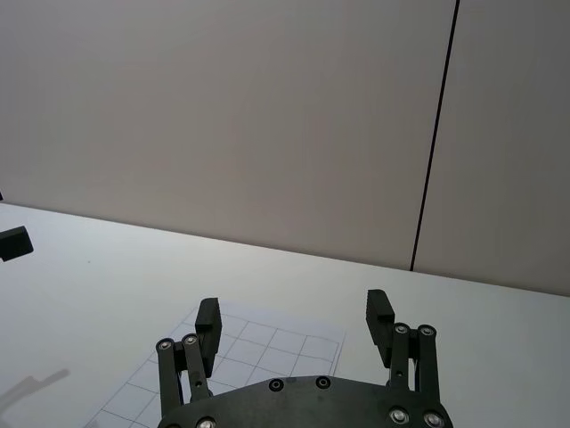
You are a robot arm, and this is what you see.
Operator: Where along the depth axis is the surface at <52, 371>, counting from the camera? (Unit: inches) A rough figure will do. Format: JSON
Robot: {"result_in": 14}
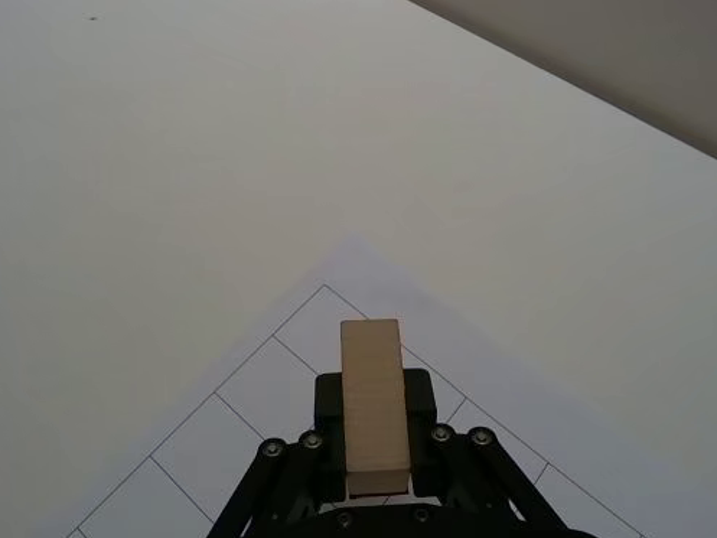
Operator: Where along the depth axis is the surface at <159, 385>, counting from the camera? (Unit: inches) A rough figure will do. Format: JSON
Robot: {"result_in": 9}
